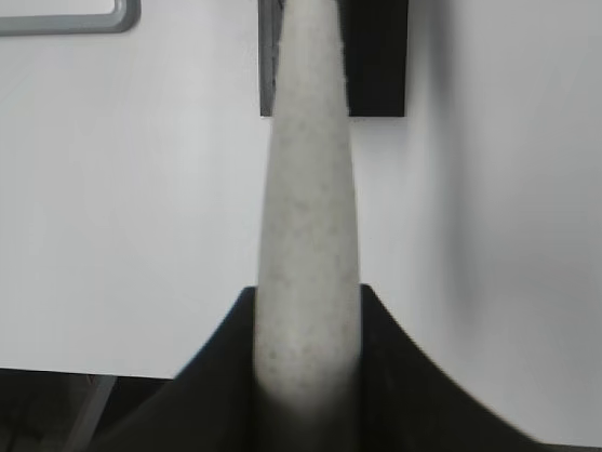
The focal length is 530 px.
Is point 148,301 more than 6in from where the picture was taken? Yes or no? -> yes
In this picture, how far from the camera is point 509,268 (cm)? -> 29.5cm
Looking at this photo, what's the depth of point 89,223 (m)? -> 0.322m
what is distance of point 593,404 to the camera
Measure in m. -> 0.304m
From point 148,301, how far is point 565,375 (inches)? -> 9.8in
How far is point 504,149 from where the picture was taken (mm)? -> 282mm
